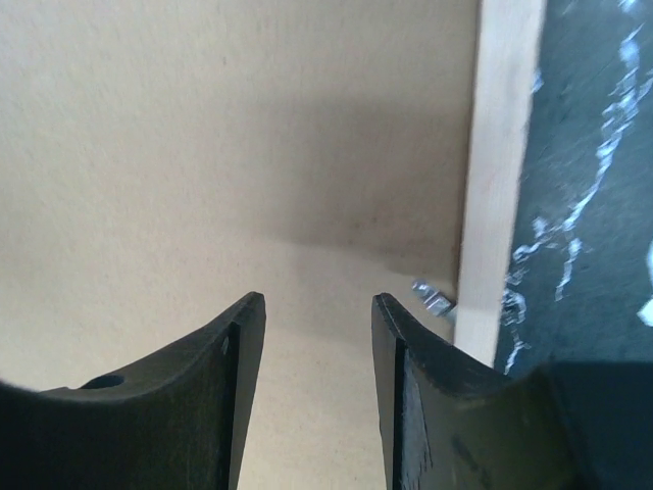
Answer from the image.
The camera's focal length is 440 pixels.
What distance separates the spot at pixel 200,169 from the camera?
171mm
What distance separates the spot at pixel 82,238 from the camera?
211mm
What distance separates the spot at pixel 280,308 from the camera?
192mm
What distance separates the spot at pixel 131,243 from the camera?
202mm
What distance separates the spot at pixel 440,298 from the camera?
165mm
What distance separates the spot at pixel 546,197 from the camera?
145mm
